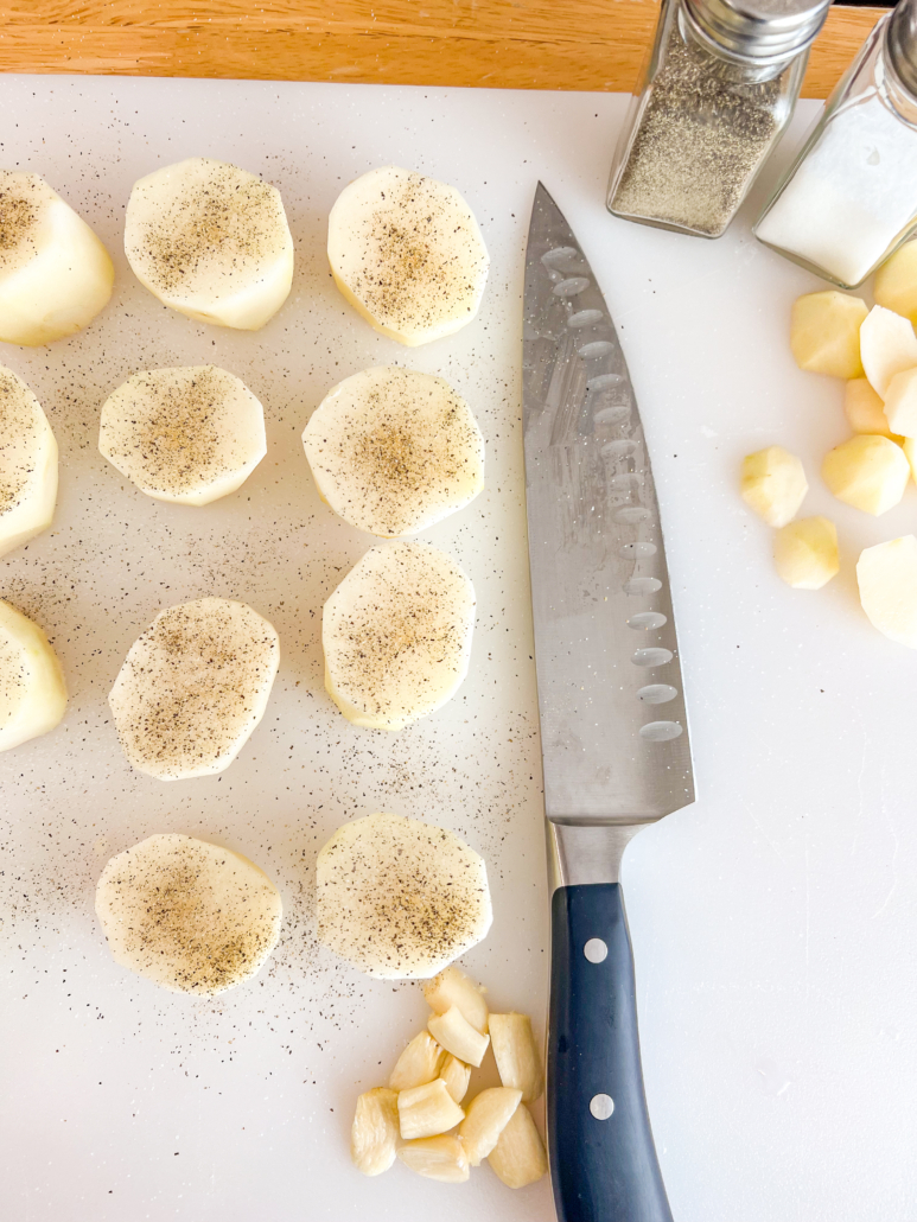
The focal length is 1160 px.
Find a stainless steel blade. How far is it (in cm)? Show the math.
Position in the image: (596, 555)
Edges: (542, 189), (630, 823)
Apparent size = sqrt((630 - 542)^2 + (823 - 189)^2) = 640 px
Actual size ≈ 19.8 cm
Depth = focal length * actual size / apparent size = 1160 * 19.8 / 640 = 35.9 cm
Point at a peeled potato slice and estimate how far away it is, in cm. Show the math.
Position in the image: (189, 912)
Edges: (95, 889), (276, 940)
Apparent size = sqrt((276 - 95)^2 + (940 - 889)^2) = 188 px
Actual size ≈ 5.6 cm
Depth = focal length * actual size / apparent size = 1160 * 5.6 / 188 = 34.6 cm
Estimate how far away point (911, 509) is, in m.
0.38
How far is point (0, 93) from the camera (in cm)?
38.0
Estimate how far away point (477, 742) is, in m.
0.37
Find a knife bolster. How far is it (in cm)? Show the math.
Position in the image: (586, 852)
Edges: (548, 865), (644, 826)
Apparent size = sqrt((644 - 548)^2 + (865 - 826)^2) = 104 px
Actual size ≈ 3.1 cm
Depth = focal length * actual size / apparent size = 1160 * 3.1 / 104 = 34.6 cm
